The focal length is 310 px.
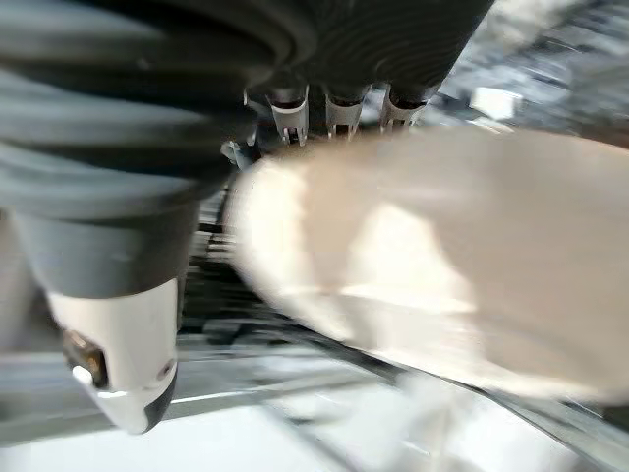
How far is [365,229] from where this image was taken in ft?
0.381

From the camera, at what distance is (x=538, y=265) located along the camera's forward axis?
4.12 inches

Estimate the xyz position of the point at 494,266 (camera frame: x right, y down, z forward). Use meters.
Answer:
(0.076, 0.006, 0.122)

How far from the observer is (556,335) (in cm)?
11.7

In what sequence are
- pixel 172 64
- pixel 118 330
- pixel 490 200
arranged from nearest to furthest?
pixel 172 64
pixel 118 330
pixel 490 200

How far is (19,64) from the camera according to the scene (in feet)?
0.157

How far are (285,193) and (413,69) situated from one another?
0.057 meters

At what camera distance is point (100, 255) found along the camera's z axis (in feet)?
0.202

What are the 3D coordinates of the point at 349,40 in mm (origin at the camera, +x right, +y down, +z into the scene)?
(11, -49, 72)

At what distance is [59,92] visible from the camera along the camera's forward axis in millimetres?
52

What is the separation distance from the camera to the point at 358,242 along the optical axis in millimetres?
118

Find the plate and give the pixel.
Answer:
(442, 256)

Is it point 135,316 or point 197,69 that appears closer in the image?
point 197,69

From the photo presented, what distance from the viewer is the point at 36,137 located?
5.8 centimetres

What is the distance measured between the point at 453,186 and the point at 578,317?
0.062 meters

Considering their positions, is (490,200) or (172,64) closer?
(172,64)

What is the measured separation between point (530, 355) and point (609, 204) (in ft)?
0.192

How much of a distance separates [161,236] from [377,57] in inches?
2.88
